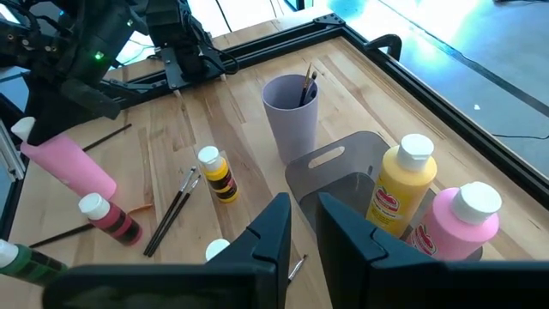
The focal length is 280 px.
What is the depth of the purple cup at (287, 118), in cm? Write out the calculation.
True size ≈ 6.5 cm
Edges: (270, 123), (317, 110)
Size in the image = √((317 − 270)² + (123 − 110)²) = 49 px
Distance from the camera = focal length × true size ÷ size in the image = 280 × 6.5 ÷ 49 = 37.1 cm
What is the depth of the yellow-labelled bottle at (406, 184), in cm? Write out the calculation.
True size ≈ 4.6 cm
Edges: (381, 171), (425, 194)
Size in the image = √((425 − 381)² + (194 − 171)²) = 50 px
Distance from the camera = focal length × true size ÷ size in the image = 280 × 4.6 ÷ 50 = 25.8 cm
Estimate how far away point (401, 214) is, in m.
0.287
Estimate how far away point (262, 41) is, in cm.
66.9
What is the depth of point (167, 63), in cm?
63.9
